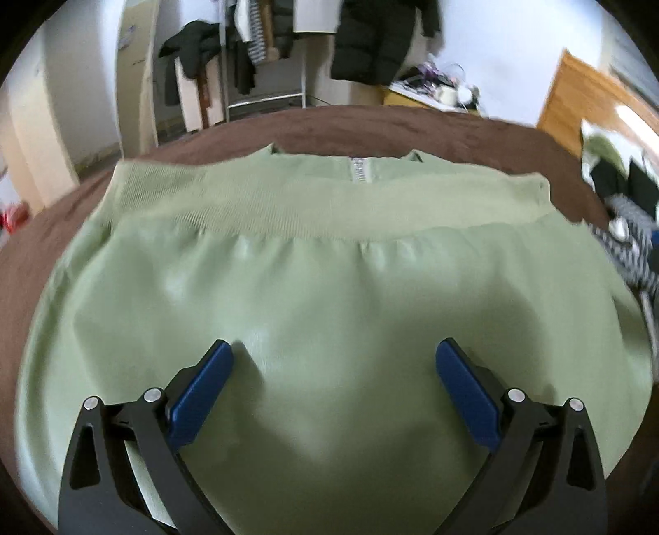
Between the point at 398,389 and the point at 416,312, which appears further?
the point at 416,312

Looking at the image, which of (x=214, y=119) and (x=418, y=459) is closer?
(x=418, y=459)

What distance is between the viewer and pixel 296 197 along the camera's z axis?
0.17 m

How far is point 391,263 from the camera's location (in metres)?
0.15

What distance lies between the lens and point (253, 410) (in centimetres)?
9.4

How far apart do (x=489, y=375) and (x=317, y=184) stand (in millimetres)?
162

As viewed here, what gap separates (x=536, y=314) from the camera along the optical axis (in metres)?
0.13

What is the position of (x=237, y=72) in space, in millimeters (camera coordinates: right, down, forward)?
(-573, -1237, 1119)

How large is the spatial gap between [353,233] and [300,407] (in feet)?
0.35

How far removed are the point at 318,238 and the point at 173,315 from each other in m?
0.10

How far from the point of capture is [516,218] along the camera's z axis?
0.600 ft

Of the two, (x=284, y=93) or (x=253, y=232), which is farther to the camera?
(x=284, y=93)

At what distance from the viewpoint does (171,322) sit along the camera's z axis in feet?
0.36

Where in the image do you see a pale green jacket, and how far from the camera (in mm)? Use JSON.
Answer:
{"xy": [330, 288], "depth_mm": 134}

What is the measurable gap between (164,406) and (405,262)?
14.2cm

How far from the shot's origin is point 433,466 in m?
0.08

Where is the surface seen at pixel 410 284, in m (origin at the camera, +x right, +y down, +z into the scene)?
(0.046, 0.007, 0.139)

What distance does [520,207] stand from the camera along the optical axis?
0.19 metres
